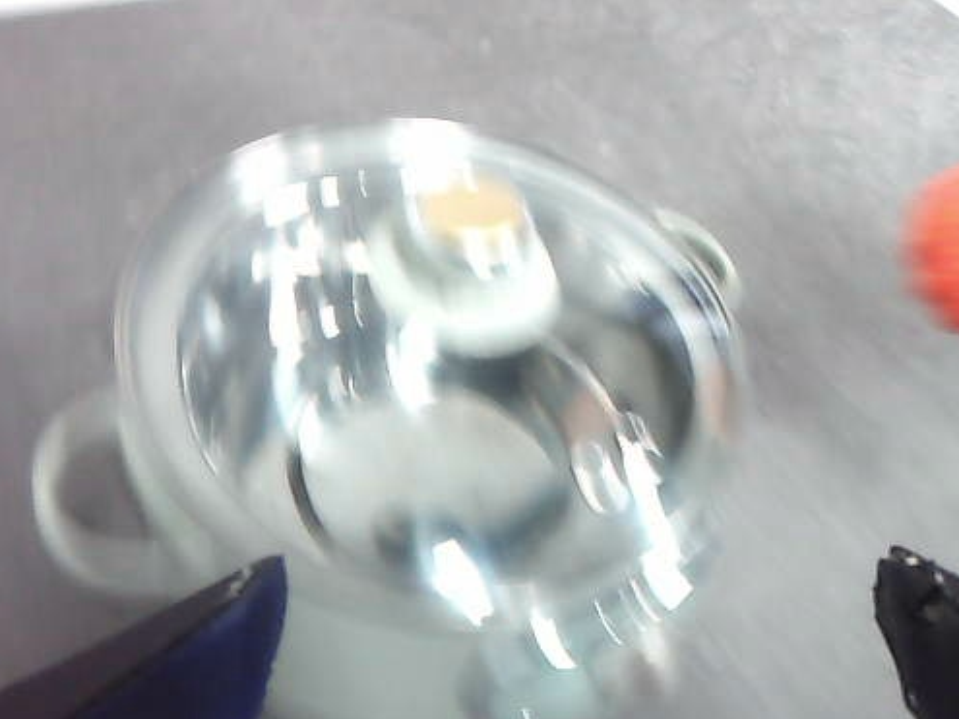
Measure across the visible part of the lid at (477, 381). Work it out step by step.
Physical span ~ 23.6 cm
Opposite edges: (122, 292), (721, 443)
Span in pixels = sqrt((721 - 122)**2 + (443 - 292)**2) = 618 px
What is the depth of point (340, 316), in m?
0.40
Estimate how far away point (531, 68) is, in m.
0.73
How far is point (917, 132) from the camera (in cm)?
80.5
